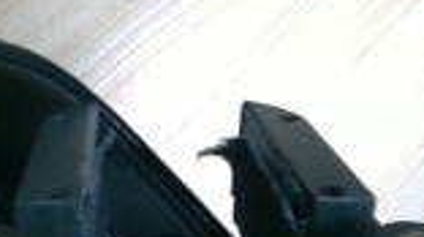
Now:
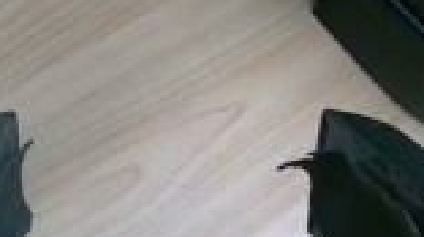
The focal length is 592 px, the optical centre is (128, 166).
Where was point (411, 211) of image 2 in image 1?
on the gripper
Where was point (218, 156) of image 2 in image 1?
out of view
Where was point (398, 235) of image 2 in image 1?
on the gripper
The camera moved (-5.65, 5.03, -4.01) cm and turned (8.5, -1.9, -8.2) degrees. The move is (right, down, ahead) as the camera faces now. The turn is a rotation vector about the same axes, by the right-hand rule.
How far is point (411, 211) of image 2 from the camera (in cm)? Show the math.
Match in image 1: it moves with the camera, so can't triangulate
Estimated depth ≈ 8.1 cm
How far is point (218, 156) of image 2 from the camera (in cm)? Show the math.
Match in image 1: out of view, so can't triangulate
Estimated depth ≈ 22.1 cm
